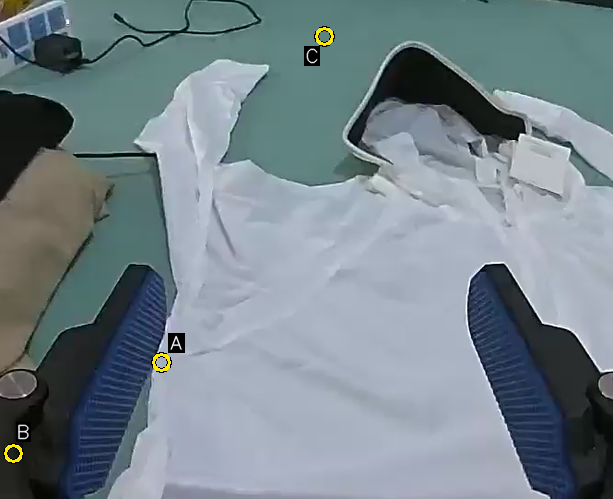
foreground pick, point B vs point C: point B
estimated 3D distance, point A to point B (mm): 312
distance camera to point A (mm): 371
